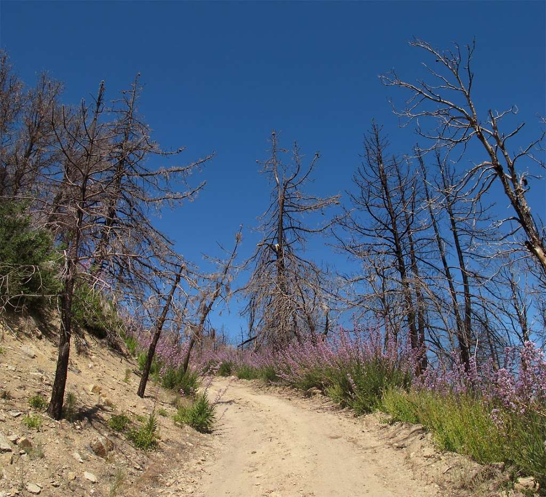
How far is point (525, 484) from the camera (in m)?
3.69
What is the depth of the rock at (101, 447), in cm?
484.0
